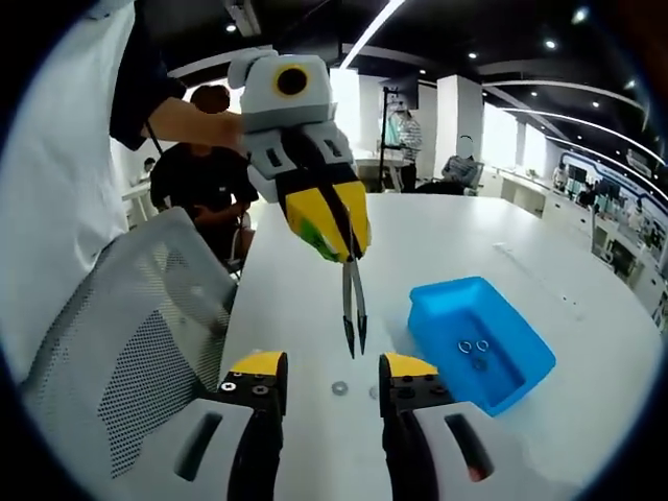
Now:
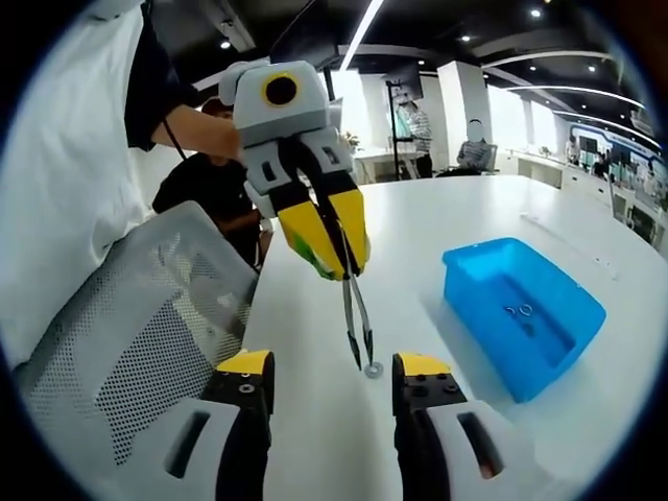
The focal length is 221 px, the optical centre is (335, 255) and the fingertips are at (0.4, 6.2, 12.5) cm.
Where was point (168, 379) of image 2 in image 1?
[158, 386]
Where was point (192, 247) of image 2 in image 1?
[175, 253]
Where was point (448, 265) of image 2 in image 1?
[414, 301]
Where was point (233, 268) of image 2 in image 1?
[212, 273]
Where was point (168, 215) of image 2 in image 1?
[154, 221]
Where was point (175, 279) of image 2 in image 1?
[161, 286]
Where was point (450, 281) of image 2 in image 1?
[414, 314]
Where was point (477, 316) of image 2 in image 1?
[435, 349]
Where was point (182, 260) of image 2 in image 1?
[165, 265]
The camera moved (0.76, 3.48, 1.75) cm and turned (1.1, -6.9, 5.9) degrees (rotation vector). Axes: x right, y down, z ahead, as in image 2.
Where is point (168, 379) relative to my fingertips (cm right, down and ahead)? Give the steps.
In image 1: (158, 386)
Lens distortion: too large to triangulate
Depth: about 13.3 cm
Right of the camera: about -15.1 cm
Down from the camera: about 11.2 cm
Offset = (right, down, depth) - fingertips = (-15.1, 11.2, 13.3) - (0.4, 6.2, 12.5) = (-15.5, 5.0, 0.8) cm
Between the fingers? no
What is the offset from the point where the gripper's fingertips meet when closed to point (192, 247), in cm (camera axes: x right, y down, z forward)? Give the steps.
In image 1: (175, 253)
Lens distortion: too large to triangulate
Depth: about 24.6 cm
Right of the camera: about -18.7 cm
Down from the camera: about -1.0 cm
Offset = (right, down, depth) - fingertips = (-18.7, -1.0, 24.6) - (0.4, 6.2, 12.5) = (-19.1, -7.2, 12.1) cm
Between the fingers? no
